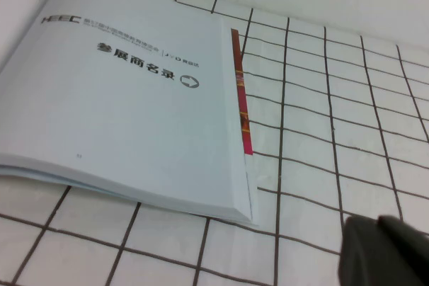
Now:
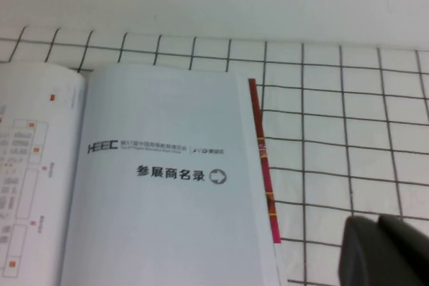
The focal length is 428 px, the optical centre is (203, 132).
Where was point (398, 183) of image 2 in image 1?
[382, 131]
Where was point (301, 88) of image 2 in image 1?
[285, 46]
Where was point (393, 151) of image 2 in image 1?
[375, 107]
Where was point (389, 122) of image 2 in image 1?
[371, 86]
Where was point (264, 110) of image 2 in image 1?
[245, 53]
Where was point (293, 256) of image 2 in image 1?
[266, 168]
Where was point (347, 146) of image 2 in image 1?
[329, 95]
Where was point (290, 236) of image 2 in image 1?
[264, 152]
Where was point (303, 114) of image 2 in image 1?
[285, 63]
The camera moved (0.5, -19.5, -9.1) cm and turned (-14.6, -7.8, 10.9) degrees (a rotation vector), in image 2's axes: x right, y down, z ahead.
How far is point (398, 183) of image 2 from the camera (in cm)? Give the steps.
Match in image 1: (382, 131)
Lens distortion: small
Without the rotation = (382, 131) rotated by (14.6, 7.8, -10.9) degrees = (450, -29)
Parallax in y = -29 - 183 = -212 px
Pixels from centre = -29 - 132 = -161 px
Depth = (focal length * move down - pixels from centre * move ahead) / parallax = (428 * (-19.5) - (-161) * (-9.1)) / (-212) = (-8346 - 1465.1) / (-212) = -9811.1 / (-212) = 46.3 cm
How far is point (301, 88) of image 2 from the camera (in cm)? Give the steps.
Match in image 1: (285, 46)
Lens distortion: small
Without the rotation = (285, 46) rotated by (14.6, 7.8, -10.9) degrees = (327, -104)
Parallax in y = -104 - 88 = -192 px
Pixels from centre = -104 - 132 = -236 px
Depth = (focal length * move down - pixels from centre * move ahead) / parallax = (428 * (-19.5) - (-236) * (-9.1)) / (-192) = (-8346 - 2147.6) / (-192) = -10493.6 / (-192) = 54.7 cm
